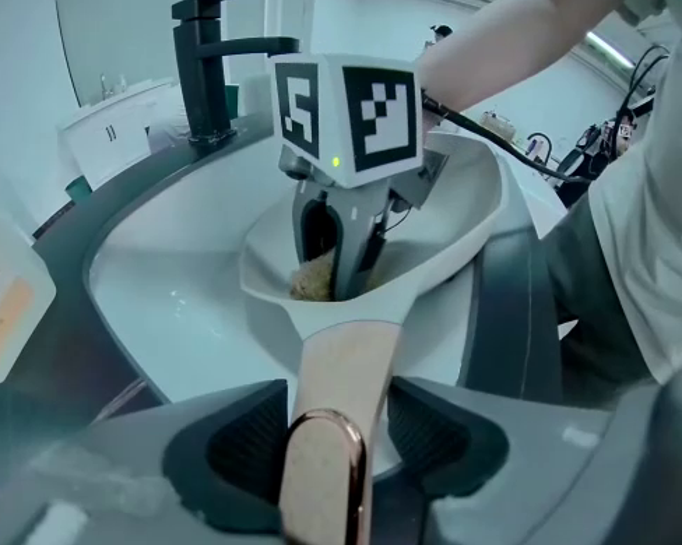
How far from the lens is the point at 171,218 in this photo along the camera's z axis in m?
0.170

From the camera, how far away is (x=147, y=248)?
6.00 inches

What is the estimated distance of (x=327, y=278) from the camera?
189 millimetres

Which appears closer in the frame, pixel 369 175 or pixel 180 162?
pixel 369 175

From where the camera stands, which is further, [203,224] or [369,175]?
[203,224]

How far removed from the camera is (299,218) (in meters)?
0.193

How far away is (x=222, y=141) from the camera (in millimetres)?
213

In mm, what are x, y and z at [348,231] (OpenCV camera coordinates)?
(6, -31, 156)

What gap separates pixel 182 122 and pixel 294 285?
1429mm

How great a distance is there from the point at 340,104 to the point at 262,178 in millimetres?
205

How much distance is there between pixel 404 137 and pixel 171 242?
220 millimetres

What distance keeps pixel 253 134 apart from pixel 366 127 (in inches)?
8.72

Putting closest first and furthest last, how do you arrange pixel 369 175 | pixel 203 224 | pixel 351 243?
pixel 369 175, pixel 351 243, pixel 203 224

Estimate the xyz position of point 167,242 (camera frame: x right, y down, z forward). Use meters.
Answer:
(-0.170, -0.030, 0.168)

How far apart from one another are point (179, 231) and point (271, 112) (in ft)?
0.896

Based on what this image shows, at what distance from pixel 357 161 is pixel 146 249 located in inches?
7.84

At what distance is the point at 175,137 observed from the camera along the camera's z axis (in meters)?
0.903

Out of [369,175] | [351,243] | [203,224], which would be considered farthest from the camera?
[203,224]

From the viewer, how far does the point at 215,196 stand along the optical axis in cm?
20.7

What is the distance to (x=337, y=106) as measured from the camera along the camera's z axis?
0.266 ft

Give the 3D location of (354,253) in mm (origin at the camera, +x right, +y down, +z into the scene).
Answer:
(10, -14, 160)

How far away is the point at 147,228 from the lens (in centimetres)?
15.2
